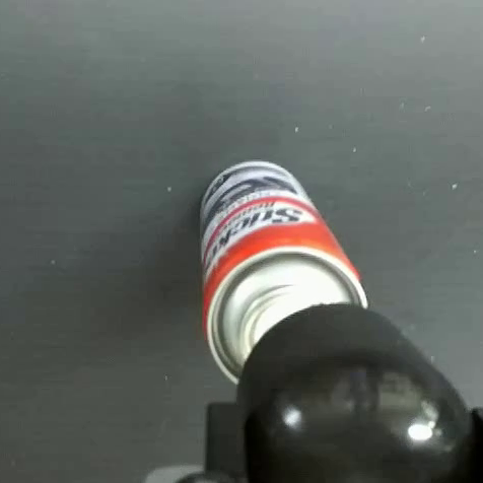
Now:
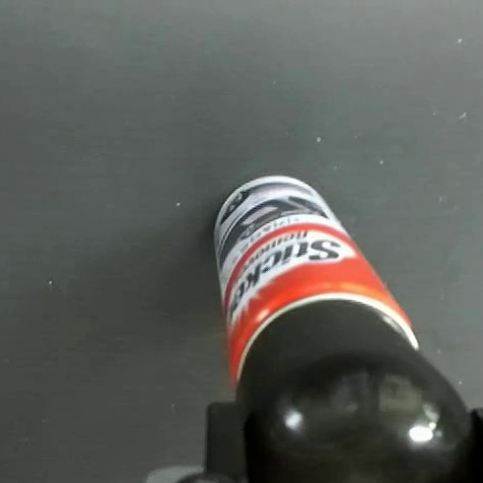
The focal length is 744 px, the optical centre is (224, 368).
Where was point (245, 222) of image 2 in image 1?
[223, 199]
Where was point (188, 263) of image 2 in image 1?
[176, 244]
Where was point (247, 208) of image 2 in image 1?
[226, 187]
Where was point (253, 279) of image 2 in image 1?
[224, 241]
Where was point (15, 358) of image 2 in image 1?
[16, 333]
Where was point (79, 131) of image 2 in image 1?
[76, 120]
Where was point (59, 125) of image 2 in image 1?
[57, 114]
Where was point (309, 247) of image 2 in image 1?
[276, 213]
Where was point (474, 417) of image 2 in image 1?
on the gripper
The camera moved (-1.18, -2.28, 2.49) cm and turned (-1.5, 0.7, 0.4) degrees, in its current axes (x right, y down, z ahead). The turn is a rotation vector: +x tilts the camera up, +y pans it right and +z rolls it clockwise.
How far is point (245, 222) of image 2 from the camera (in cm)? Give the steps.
Match in image 1: (223, 199)
Lens distortion: small
Without the rotation = (223, 199) rotated by (1.5, -0.7, -0.4) degrees = (213, 178)
Shift in y = 178 - 222 = -44 px
Pixels from centre = 178 - 368 = -190 px
Depth = (focal length * move down - pixels from centre * move ahead) / shift = (744 * (-2.28) - (-190) * 2.49) / (-44) = (-1696.32 - (-473.1)) / (-44) = -1223.22 / (-44) = 27.8 cm
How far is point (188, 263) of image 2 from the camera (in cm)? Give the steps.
Match in image 1: (176, 244)
Lens distortion: small
Without the rotation = (176, 244) rotated by (1.5, -0.7, -0.4) degrees = (166, 224)
Shift in y = 224 - 263 = -39 px
Pixels from centre = 224 - 368 = -144 px
Depth = (focal length * move down - pixels from centre * move ahead) / shift = (744 * (-2.28) - (-144) * 2.49) / (-39) = (-1696.32 - (-358.56)) / (-39) = -1337.76 / (-39) = 34.3 cm
